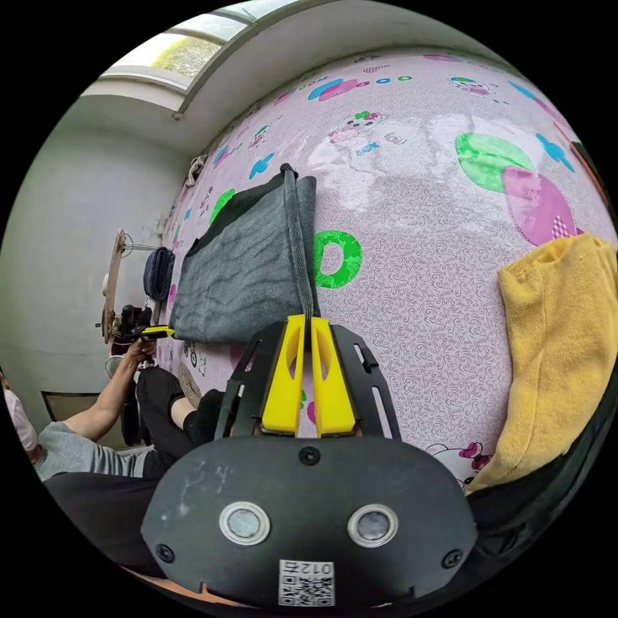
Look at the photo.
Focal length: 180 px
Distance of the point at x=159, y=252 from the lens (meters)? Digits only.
0.626

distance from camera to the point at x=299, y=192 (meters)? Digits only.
0.210

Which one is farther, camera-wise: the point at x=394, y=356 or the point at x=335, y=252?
point at x=335, y=252

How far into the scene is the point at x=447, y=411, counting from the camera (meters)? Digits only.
0.126

